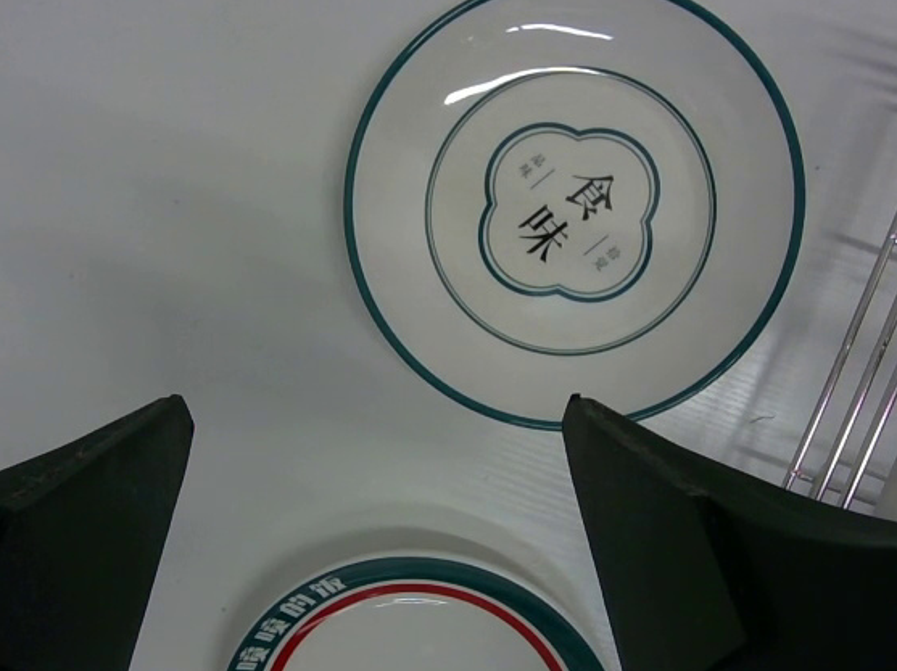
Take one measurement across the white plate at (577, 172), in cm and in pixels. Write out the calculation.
Actual size ≈ 20.3 cm
Edge pixels: (345, 227), (800, 170)
Size in pixels = sqrt((800 - 345)^2 + (227 - 170)^2) = 459 px
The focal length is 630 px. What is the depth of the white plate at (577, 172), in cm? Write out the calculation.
Distance from the camera = focal length * actual size / size in pixels = 630 * 20.3 / 459 = 27.9 cm
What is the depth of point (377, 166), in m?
0.29
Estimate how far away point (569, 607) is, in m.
0.31
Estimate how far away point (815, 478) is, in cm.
29.5
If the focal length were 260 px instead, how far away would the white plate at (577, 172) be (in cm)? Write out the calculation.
Distance from the camera = focal length * actual size / size in pixels = 260 * 20.3 / 459 = 11.5 cm
